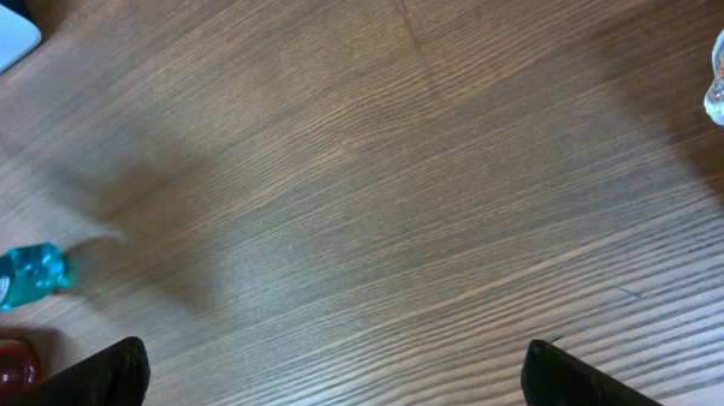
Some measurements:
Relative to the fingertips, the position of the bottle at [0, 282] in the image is higher.
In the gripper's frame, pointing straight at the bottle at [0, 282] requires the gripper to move down.
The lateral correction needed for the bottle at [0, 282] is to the left.
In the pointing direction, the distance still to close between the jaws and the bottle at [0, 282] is 18 cm.
